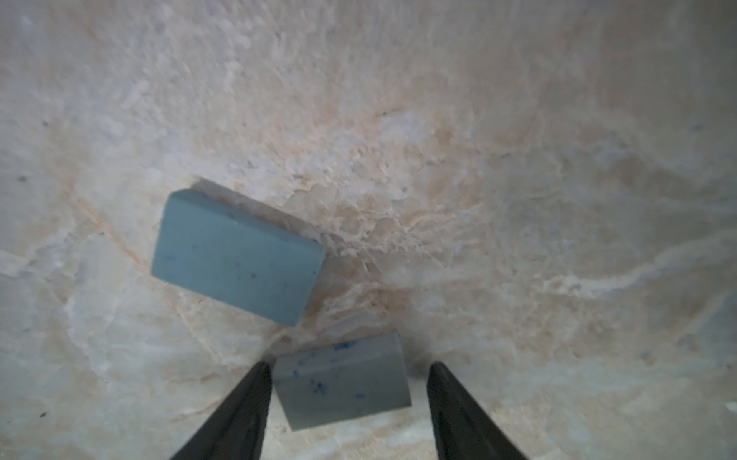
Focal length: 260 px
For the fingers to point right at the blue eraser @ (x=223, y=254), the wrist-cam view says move up.
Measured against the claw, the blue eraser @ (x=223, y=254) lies left.
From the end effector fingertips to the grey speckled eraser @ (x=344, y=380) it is 1 centimetre.
